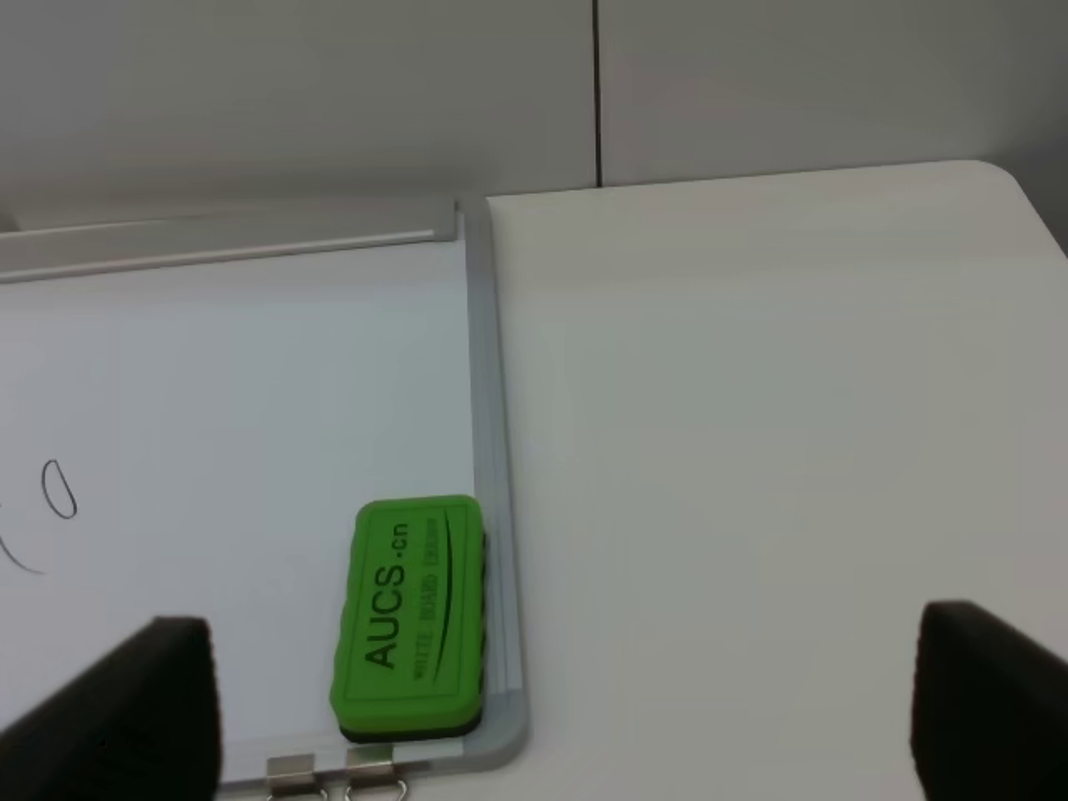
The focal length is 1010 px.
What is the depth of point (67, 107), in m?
0.655
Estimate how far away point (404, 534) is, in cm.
44.9
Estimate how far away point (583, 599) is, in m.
0.450
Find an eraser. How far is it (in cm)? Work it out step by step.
Location: (413, 616)
Opposite edges: (342, 618), (483, 621)
Apparent size = sqrt((483 - 342)^2 + (621 - 618)^2) = 141 px
Physical size: about 5.9 cm
Distance = focal length * physical size / apparent size = 1010 * 5.9 / 141 = 42.3 cm
